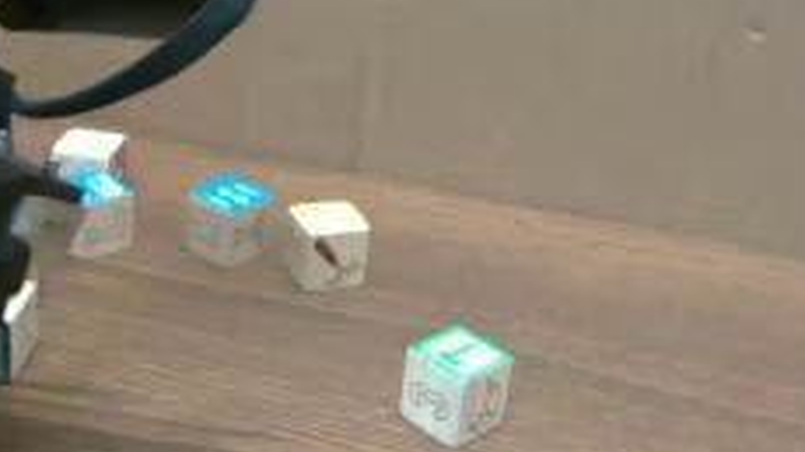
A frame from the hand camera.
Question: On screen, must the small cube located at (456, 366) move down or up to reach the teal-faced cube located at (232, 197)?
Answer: up

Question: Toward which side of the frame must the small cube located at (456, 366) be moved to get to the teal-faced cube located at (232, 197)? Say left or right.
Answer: left

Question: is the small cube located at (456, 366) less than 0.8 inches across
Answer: No.

